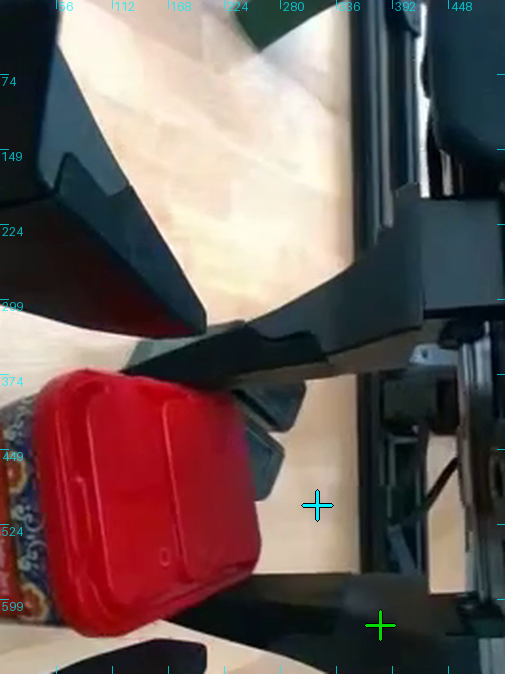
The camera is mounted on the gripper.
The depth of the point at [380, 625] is 11.6 cm.
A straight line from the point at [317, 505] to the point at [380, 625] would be 32.3 cm long.
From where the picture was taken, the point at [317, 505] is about 43.2 cm away.
